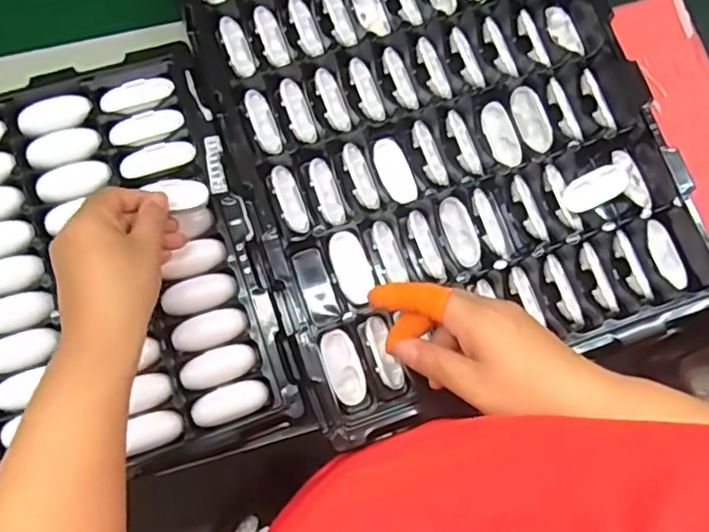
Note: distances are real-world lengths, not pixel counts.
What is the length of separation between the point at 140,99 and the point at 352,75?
0.606ft

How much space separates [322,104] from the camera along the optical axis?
0.53m

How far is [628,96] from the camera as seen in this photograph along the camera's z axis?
535 mm

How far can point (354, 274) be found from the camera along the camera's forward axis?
50.6 cm

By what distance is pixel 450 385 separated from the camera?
0.37 meters

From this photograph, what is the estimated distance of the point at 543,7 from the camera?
21.82 inches

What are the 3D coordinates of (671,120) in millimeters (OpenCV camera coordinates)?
(307, -140, 607)

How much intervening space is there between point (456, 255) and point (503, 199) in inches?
2.49

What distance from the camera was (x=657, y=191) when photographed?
0.54 metres

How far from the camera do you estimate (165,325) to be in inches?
19.83

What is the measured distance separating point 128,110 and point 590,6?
411 millimetres

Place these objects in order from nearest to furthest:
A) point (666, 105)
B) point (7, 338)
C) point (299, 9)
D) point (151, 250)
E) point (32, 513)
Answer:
point (32, 513)
point (151, 250)
point (7, 338)
point (299, 9)
point (666, 105)

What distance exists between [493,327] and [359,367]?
0.16 m

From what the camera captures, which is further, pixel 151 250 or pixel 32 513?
pixel 151 250

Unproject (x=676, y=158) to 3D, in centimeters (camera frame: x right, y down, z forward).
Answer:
(25.6, -8.5, 50.0)

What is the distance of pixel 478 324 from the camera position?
0.36 m

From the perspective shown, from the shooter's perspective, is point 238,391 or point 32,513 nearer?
point 32,513

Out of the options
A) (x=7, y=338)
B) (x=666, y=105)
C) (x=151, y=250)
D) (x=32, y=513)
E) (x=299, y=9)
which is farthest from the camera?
(x=666, y=105)

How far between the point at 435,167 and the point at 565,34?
0.18 meters

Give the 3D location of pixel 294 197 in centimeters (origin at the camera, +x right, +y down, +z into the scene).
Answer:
(-5.0, -5.7, 52.1)

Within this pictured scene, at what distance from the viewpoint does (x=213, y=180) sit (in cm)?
51.5

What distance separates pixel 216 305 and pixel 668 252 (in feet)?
1.23
